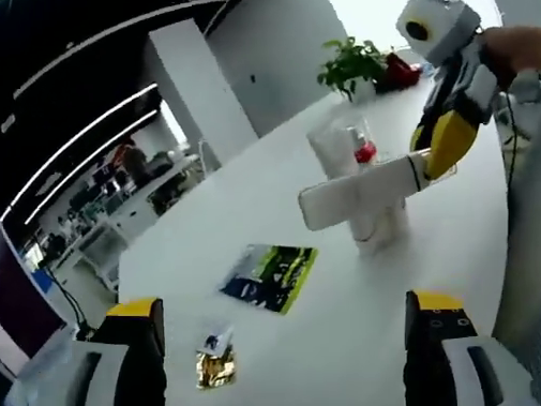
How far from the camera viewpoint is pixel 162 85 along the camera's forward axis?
263.8cm

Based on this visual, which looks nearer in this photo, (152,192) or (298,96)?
(152,192)

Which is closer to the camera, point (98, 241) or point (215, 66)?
point (98, 241)

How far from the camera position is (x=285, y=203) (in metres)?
0.527

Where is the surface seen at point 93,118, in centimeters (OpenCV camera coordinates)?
(-405.1, -183.3, 371.7)

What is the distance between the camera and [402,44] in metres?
1.602

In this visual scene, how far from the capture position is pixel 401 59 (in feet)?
2.792

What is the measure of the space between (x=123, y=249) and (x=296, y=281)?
5.946ft

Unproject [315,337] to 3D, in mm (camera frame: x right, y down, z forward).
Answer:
(50, 159, 228)

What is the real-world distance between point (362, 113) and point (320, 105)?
0.620 metres

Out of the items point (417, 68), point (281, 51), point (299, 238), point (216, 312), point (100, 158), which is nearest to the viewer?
point (216, 312)

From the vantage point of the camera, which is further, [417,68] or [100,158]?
[100,158]

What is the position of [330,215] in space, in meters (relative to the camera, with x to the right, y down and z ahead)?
(0.038, 0.008, 0.141)

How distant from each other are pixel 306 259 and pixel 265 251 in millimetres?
96

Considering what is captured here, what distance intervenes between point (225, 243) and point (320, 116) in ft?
2.888

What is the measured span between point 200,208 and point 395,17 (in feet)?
8.109

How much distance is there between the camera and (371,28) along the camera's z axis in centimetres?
169.0

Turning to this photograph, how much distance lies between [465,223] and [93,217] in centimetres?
553.9

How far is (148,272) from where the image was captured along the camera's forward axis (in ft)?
1.937

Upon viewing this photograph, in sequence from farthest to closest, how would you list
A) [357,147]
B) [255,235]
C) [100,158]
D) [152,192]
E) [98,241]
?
[100,158], [152,192], [98,241], [255,235], [357,147]

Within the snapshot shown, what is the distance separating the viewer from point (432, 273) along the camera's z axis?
0.207m

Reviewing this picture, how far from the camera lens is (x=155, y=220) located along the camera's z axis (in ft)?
7.003

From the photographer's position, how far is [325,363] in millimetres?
194
